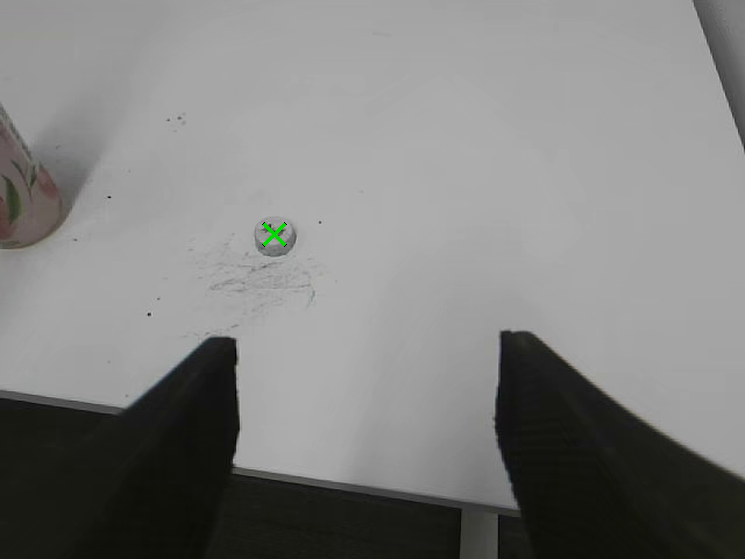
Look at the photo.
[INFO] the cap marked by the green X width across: 30 millimetres.
